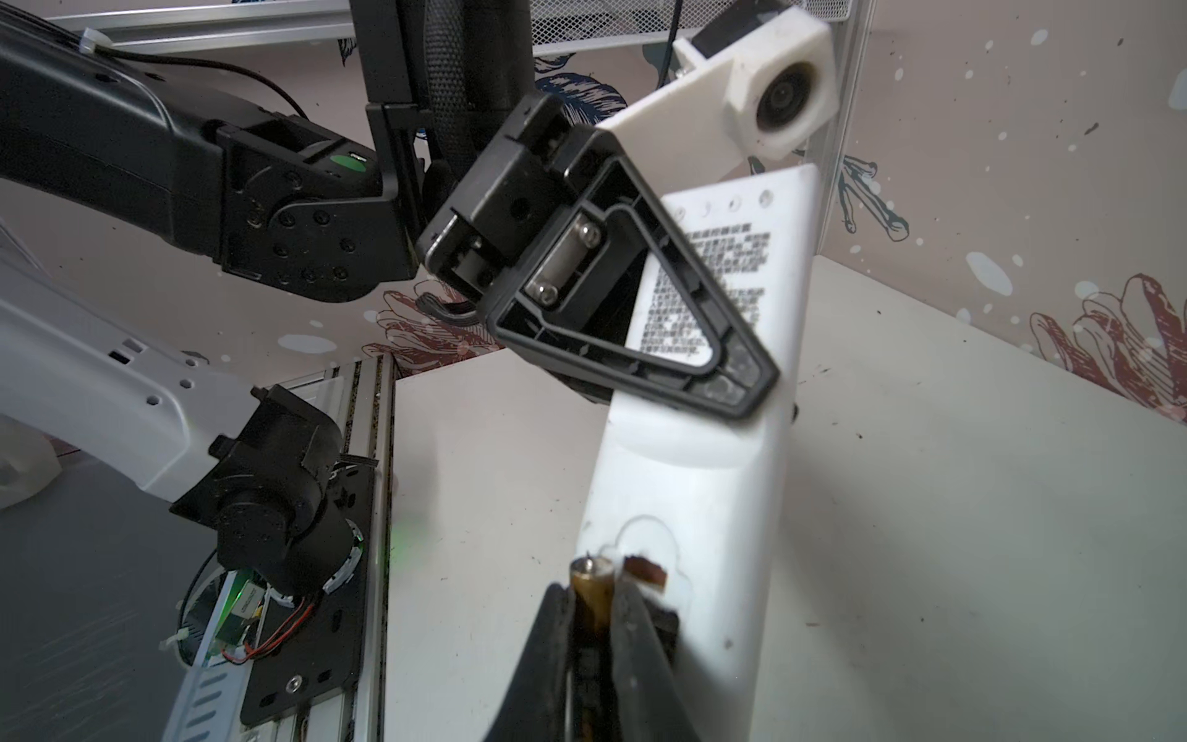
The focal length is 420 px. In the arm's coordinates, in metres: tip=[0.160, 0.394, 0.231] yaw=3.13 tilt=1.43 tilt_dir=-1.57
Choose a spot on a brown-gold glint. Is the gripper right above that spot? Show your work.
Brown-gold glint: pixel (645, 569)
Going straight down, the gripper lands at: (587, 602)
Error right in the image ~ 0.014 m
Error up in the image ~ 0.005 m
Image right, in the arm's axes = (cos(yaw), sin(yaw)) = (cos(3.13), sin(3.13)) = (-1.000, 0.012)
Image up, in the arm's axes = (-sin(yaw), cos(yaw)) = (-0.012, -1.000)
Move = error right * image right + error up * image up = 0.014 * (-1.000, 0.012) + 0.005 * (-0.012, -1.000) = (-0.014, -0.005) m
New position = tip + move = (0.160, 0.394) + (-0.014, -0.005) = (0.146, 0.389) m
Distance to move = sqrt((-0.014)**2 + (-0.005)**2) = 0.015 m
Lined up (within 0.02 m)? 0.015 < 0.02, so yes
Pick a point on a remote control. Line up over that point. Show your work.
Remote control: pixel (694, 501)
Going straight down, the gripper lands at: (587, 602)
Error right in the image ~ 0.026 m
Error up in the image ~ 0.013 m
Image right, in the arm's axes = (cos(yaw), sin(yaw)) = (cos(3.13), sin(3.13)) = (-1.000, 0.012)
Image up, in the arm's axes = (-sin(yaw), cos(yaw)) = (-0.012, -1.000)
Move = error right * image right + error up * image up = 0.026 * (-1.000, 0.012) + 0.013 * (-0.012, -1.000) = (-0.026, -0.013) m
New position = tip + move = (0.160, 0.394) + (-0.026, -0.013) = (0.134, 0.381) m
Distance to move = sqrt((-0.026)**2 + (-0.013)**2) = 0.029 m
Lined up before moving (within 0.02 m)? 0.029 >= 0.02, so no
